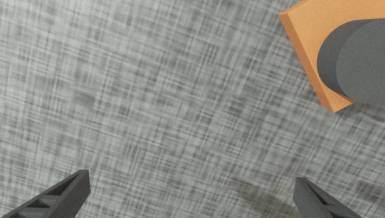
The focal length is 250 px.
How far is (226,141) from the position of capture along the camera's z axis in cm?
20.8

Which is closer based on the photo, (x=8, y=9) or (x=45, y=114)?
(x=8, y=9)

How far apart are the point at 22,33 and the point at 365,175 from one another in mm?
294

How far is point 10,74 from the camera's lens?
0.19 meters

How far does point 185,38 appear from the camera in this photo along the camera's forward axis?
184 millimetres

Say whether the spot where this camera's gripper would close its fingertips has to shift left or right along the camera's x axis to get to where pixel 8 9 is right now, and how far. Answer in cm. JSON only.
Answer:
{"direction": "left", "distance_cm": 13.0}

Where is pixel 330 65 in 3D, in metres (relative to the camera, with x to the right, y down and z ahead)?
(0.082, -0.026, 0.150)

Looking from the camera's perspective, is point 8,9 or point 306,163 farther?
point 306,163

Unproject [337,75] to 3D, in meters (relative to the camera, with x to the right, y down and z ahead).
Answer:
(0.083, -0.019, 0.145)

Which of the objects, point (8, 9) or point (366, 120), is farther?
point (366, 120)

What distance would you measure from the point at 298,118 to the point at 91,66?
0.540 ft

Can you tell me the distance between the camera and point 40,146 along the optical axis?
21.2 cm

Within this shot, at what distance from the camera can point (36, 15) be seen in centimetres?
18.1

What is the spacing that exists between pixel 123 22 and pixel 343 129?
18.9 centimetres

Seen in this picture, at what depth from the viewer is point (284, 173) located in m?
0.22

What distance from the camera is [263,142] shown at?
8.16 inches

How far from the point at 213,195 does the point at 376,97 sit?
0.471 ft

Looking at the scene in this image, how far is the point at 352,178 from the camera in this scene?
0.709 ft

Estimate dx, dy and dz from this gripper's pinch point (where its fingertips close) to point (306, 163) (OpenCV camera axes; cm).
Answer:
(9.6, 1.0, 9.3)

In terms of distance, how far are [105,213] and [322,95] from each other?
0.21m

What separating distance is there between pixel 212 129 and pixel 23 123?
0.15m

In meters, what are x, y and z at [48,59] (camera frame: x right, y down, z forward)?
(-0.109, -0.037, 0.190)

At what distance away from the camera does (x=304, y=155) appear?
0.21 metres

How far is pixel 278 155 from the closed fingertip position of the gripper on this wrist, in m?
0.12
